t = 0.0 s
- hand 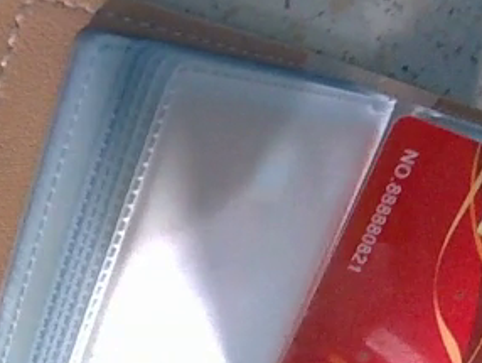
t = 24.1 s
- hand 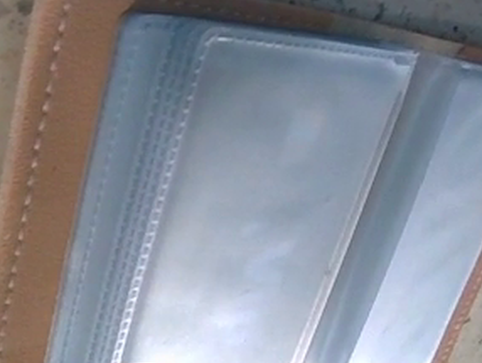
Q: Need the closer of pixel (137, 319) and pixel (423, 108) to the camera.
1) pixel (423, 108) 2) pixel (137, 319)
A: 2
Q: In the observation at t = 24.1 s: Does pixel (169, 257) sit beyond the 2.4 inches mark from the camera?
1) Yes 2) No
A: 1
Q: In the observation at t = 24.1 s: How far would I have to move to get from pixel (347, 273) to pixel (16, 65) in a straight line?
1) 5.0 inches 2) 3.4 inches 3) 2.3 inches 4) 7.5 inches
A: 2
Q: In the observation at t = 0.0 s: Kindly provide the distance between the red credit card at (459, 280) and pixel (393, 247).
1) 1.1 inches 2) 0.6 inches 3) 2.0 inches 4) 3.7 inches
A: 2
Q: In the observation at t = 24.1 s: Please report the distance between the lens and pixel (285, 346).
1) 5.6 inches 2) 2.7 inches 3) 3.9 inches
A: 1
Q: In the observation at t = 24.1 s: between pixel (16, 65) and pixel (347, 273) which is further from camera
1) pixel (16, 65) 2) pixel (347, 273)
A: 2
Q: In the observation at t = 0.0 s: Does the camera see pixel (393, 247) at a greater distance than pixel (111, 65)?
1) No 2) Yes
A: 2
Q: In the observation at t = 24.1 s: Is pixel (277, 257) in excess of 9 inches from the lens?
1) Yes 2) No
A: 2
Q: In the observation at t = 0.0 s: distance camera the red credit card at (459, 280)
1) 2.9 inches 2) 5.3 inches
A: 2
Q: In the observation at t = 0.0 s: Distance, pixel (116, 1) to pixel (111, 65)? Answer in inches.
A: 0.3 inches
